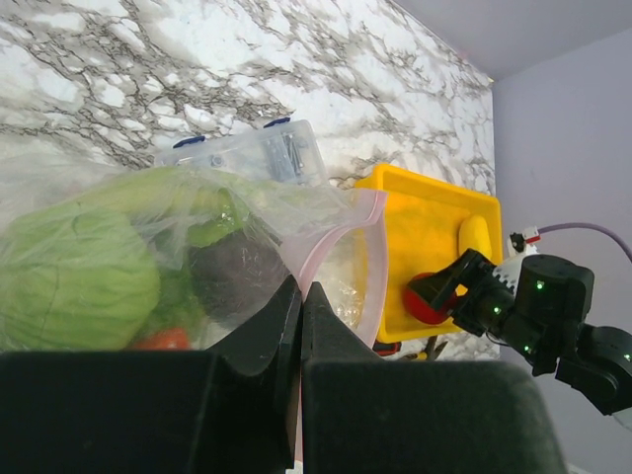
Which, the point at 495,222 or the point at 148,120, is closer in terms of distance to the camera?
the point at 148,120

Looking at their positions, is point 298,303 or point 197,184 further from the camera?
point 197,184

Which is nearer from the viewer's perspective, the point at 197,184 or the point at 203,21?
the point at 197,184

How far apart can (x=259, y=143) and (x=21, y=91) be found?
23.1 centimetres

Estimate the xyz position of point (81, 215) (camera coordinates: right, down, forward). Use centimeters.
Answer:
(-14.2, -1.6, 23.0)

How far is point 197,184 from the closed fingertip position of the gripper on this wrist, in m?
0.136

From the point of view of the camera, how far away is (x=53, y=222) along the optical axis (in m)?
0.226

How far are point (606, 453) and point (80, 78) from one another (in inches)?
40.01

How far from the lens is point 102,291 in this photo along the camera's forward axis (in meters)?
0.214

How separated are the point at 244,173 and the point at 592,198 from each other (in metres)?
0.722

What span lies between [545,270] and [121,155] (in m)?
0.461

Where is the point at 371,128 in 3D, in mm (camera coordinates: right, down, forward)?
(86, -183, 628)

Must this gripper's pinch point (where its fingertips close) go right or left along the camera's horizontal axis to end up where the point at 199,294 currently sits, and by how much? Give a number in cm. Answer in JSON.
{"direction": "left", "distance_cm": 6.2}

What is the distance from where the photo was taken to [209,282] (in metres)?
0.220

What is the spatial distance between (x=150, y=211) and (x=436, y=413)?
241 mm

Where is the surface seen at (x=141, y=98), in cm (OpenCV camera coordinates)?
(-18.1, -14.7, 39.3)

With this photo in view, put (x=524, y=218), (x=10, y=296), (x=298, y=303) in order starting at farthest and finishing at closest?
(x=524, y=218)
(x=10, y=296)
(x=298, y=303)

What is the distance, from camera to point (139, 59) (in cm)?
39.5

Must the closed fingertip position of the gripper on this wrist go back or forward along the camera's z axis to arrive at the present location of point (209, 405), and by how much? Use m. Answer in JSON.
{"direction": "back", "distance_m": 0.110}

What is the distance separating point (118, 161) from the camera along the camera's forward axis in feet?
1.230

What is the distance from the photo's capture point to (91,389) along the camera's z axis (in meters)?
0.031

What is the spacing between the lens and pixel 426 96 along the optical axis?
0.741 meters

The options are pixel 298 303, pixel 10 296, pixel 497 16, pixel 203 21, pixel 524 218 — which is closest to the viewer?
pixel 298 303

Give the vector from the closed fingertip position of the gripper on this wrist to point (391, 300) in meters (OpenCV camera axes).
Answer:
(0.122, 0.075, 0.465)

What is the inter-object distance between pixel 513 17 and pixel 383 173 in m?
0.488

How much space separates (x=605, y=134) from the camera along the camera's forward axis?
0.777 metres

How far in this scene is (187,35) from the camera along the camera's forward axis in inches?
16.98
